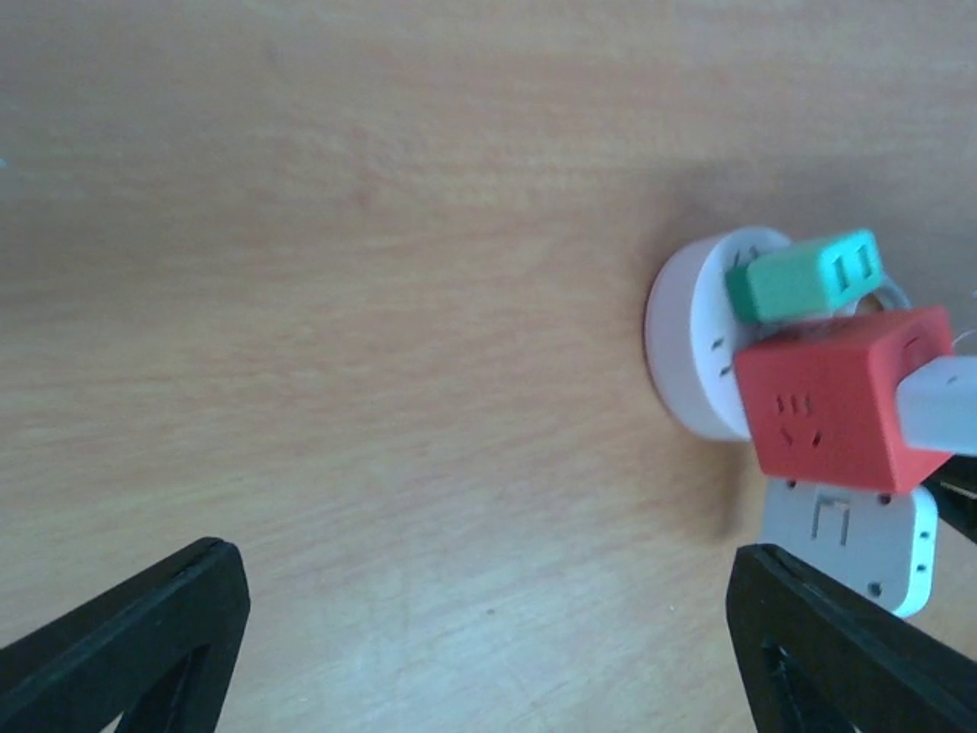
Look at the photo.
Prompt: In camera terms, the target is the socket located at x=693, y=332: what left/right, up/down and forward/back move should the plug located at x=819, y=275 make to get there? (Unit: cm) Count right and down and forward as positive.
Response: -4.0, 2.1, 2.7

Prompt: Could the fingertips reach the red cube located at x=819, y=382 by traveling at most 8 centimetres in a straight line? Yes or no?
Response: no

